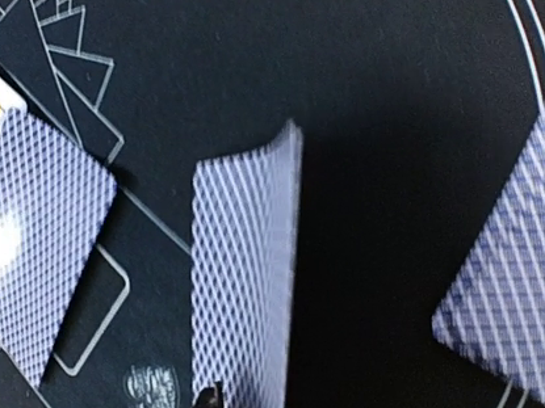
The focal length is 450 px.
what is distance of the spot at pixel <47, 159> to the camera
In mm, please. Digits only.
137
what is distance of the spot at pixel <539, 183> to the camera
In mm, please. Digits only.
89
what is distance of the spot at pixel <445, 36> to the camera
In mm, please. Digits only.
97
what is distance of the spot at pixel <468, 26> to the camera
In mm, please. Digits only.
96
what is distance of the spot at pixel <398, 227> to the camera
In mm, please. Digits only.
101
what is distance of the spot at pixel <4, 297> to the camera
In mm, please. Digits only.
145
